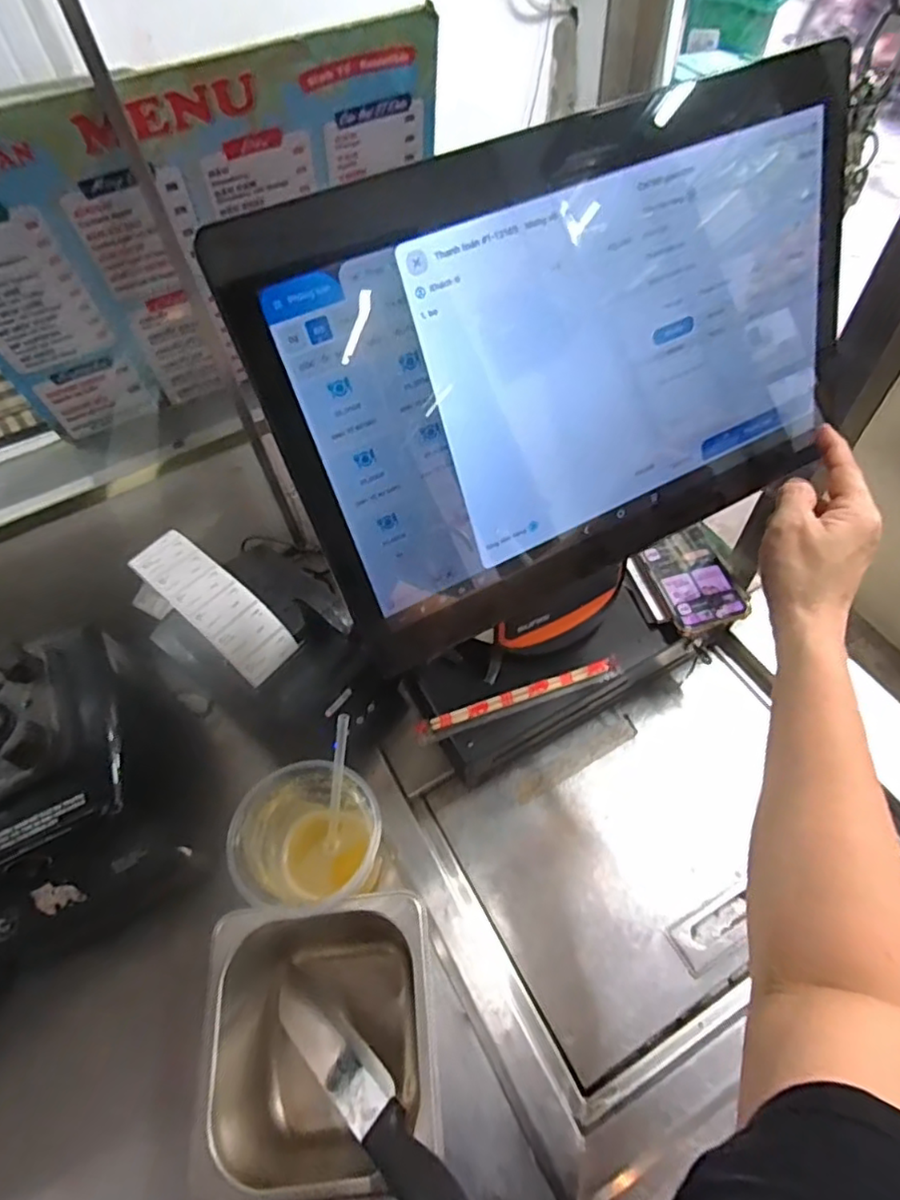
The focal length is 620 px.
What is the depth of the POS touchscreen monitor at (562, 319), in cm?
38.4
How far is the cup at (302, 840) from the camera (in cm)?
52.5
